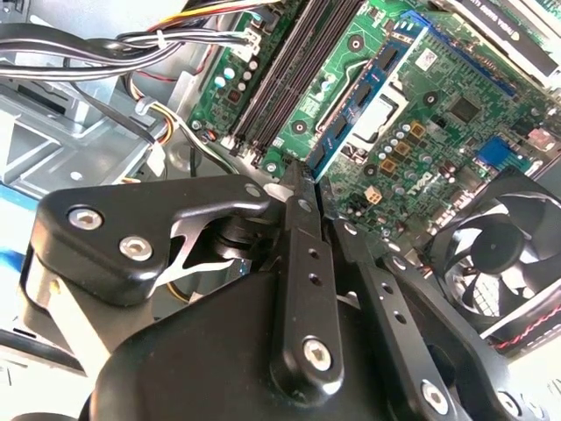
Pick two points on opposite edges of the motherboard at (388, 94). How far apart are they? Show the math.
True span: about 24.7 cm
Opposite edges: (242, 16), (534, 173)
Span in the image = sqrt((534 - 242)^2 + (173 - 16)^2) = 332 px
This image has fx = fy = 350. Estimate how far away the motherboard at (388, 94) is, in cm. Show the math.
Distance from the camera = focal length * true span / span in the image = 350 * 24.7 / 332 = 26.0 cm
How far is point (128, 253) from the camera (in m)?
0.072
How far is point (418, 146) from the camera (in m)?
0.295
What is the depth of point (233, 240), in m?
0.114
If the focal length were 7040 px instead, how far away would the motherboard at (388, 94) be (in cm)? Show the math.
Distance from the camera = focal length * true span / span in the image = 7040 * 24.7 / 332 = 523.8 cm
